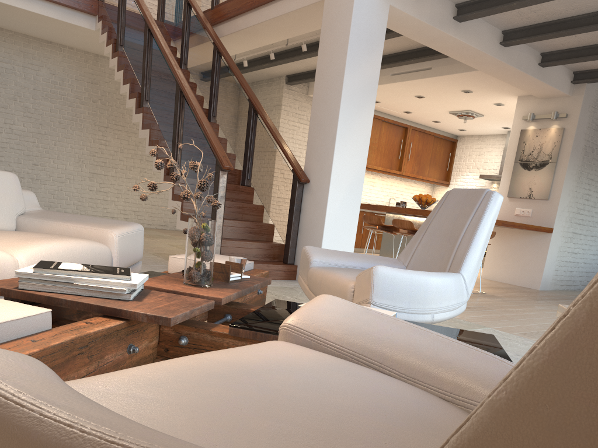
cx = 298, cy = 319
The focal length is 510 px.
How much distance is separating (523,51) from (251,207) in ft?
12.8

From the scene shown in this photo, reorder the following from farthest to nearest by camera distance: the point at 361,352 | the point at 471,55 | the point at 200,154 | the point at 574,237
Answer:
the point at 574,237 → the point at 471,55 → the point at 200,154 → the point at 361,352

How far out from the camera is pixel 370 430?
32.1 inches

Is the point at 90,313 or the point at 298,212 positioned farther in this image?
the point at 298,212

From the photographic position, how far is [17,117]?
8.19m

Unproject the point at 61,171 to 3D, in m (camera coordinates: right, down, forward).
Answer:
(-4.10, -2.54, 8.76)

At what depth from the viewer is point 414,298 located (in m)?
2.54

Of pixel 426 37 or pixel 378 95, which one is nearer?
pixel 426 37

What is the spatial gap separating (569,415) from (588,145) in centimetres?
854

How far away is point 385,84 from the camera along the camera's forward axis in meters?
8.07

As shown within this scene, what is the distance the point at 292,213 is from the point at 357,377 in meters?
4.39

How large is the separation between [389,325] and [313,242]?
4.02m

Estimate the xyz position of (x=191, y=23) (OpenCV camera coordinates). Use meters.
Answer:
(-1.47, -4.05, 6.98)

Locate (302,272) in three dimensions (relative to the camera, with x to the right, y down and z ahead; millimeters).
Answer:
(24, -297, 3273)

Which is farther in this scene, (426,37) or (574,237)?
(574,237)

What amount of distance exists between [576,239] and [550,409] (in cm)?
868

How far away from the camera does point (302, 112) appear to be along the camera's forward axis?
9576 millimetres

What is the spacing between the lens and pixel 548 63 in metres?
6.41

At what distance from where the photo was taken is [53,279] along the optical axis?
5.51ft

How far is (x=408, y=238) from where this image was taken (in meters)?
6.86

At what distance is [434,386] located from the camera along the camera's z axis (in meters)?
1.04

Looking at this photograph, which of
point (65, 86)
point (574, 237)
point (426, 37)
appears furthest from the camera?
point (65, 86)

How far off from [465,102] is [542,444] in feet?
30.8
